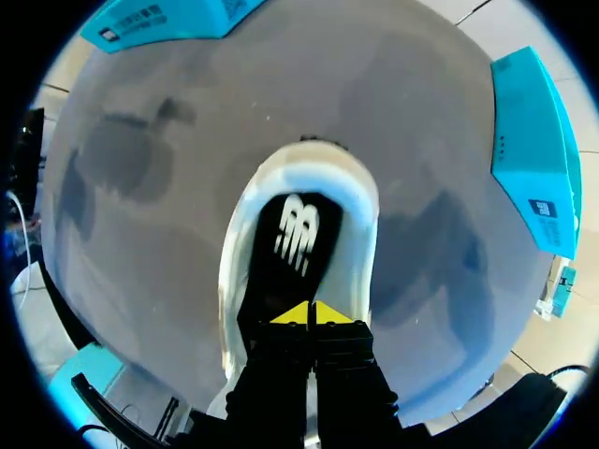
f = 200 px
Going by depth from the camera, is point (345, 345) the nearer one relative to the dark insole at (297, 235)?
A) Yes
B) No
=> A)
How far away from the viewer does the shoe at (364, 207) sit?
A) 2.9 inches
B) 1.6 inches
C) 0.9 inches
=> A)
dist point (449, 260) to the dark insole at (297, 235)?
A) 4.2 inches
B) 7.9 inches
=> B)
